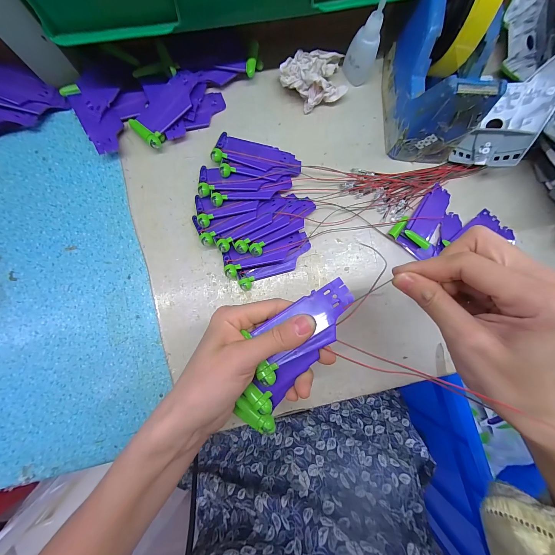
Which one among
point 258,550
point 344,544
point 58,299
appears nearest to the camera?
point 344,544

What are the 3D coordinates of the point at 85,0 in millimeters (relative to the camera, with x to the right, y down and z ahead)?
(-165, -238, 213)

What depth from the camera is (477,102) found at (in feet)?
0.736

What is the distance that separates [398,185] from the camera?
29.5 cm

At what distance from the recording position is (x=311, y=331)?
177 millimetres

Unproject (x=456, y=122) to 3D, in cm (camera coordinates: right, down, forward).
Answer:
(17.9, -15.5, 24.8)

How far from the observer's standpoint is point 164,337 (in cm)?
27.0

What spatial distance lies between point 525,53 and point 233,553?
2.084 ft

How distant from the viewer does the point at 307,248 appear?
0.936 ft

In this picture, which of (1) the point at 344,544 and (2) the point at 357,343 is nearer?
(1) the point at 344,544

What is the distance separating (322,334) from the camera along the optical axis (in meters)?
0.183

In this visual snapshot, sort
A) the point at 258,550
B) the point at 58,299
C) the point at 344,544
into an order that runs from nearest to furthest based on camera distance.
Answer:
the point at 344,544, the point at 258,550, the point at 58,299

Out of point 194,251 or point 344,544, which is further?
point 194,251

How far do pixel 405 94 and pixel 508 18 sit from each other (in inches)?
6.99

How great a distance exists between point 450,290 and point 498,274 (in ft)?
0.096

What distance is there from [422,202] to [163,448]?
347 mm

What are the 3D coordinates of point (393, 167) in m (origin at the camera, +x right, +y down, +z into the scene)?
(0.143, -0.135, 0.304)

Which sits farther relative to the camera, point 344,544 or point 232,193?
point 232,193

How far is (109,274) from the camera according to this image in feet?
0.891

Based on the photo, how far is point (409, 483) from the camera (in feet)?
1.021

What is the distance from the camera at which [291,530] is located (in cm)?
23.6

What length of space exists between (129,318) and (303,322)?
201 mm

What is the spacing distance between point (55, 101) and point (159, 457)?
0.374 meters
